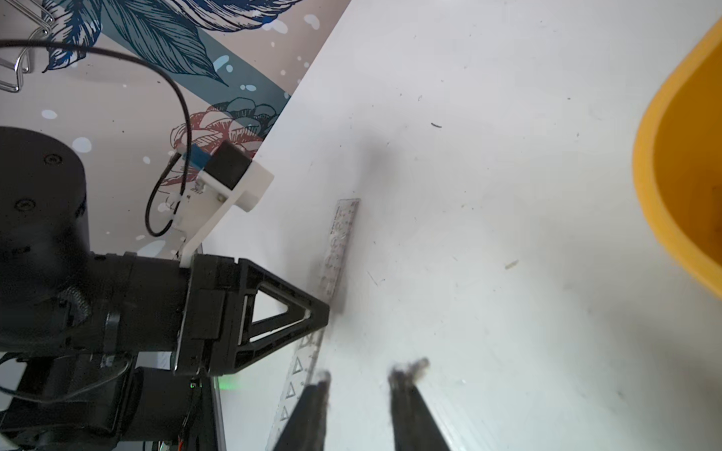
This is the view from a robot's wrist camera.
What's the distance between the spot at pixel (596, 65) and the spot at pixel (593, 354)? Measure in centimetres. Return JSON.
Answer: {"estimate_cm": 15.3}
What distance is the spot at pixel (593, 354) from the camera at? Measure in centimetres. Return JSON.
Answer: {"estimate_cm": 15.6}
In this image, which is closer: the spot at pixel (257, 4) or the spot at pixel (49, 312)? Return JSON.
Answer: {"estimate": "spot at pixel (49, 312)"}
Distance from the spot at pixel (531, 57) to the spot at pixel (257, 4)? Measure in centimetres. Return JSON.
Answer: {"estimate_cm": 41.3}
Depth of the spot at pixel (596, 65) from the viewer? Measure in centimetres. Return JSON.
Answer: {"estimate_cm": 19.8}
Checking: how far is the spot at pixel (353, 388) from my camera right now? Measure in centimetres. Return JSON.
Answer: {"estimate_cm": 24.0}
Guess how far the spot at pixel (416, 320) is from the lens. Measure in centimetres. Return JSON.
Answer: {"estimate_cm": 22.3}
